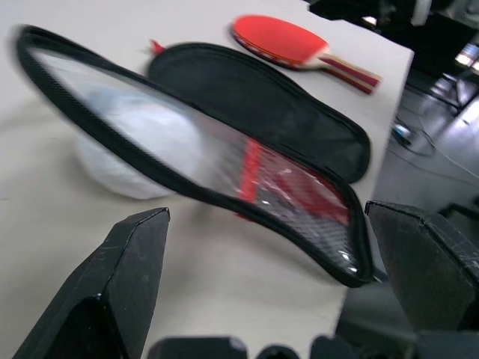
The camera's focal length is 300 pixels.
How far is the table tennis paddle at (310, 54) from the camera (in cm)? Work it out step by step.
Real size ~ 23.3 cm
Edges: (233, 23), (379, 82)
Size in the image = sqrt((379 - 233)**2 + (82 - 23)**2) = 157 px
Distance from the camera = focal length * real size / size in the image = 300 * 23.3 / 157 = 44.5 cm
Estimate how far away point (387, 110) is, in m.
0.397
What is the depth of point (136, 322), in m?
0.071
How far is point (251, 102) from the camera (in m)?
0.333
